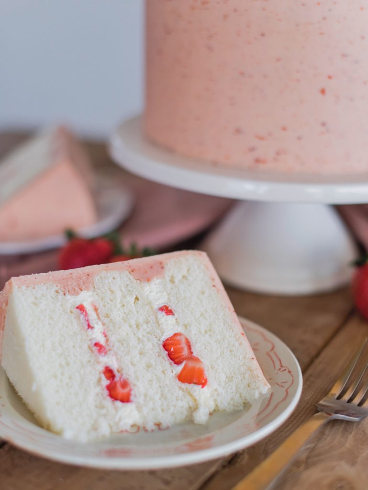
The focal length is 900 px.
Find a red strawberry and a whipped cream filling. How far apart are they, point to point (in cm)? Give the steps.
Red strawberry: at (85, 252), depth ≈ 59.7 cm
Whipped cream filling: at (169, 330), depth ≈ 48.4 cm
Offset across the image ≈ 7.0 cm
Depth offset = 59.7 - 48.4 = 11.3 cm
Total distance = √(offset across the image² + depth offset²) = √(7.0² + 11.3²) = 13.3 cm
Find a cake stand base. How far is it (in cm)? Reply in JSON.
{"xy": [282, 248], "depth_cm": 62.9}
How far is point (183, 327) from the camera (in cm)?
49.0
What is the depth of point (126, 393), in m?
0.458
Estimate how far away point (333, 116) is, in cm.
55.0
